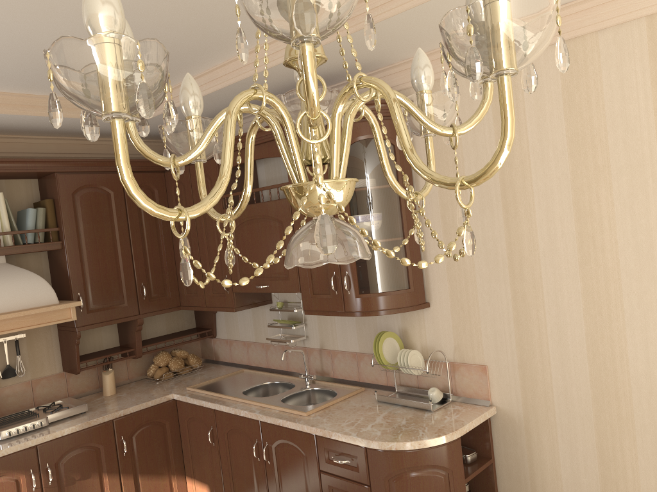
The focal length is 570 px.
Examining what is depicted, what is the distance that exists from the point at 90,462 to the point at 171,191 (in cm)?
172

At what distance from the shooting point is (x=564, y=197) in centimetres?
232

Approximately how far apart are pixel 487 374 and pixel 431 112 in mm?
2115

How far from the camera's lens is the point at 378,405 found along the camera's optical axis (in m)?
2.83

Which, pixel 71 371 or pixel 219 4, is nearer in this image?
pixel 219 4

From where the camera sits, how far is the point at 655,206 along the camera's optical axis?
6.87 ft

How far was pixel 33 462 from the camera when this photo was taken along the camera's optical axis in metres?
2.88

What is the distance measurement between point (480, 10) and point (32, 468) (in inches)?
126

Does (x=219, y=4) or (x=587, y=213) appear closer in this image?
(x=219, y=4)

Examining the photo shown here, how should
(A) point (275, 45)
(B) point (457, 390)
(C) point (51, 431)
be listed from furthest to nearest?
(C) point (51, 431) > (B) point (457, 390) > (A) point (275, 45)

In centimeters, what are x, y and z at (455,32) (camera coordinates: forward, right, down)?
(46, 10, -17)

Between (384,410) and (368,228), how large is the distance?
881 millimetres

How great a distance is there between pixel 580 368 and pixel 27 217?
302cm

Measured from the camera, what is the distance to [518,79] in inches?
94.4

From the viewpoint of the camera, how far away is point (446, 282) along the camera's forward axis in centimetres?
275

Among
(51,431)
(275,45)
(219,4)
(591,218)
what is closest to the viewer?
(219,4)

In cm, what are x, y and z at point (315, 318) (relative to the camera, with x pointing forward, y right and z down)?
(341, -8, 43)

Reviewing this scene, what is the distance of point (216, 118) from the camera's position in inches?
25.1

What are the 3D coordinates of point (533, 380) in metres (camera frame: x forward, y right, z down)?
(2.49, 0.90, 0.59)

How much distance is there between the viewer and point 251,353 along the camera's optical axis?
3.87 metres

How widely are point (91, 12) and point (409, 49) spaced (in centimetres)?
229

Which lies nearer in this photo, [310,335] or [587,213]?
[587,213]

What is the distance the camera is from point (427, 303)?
9.25 ft
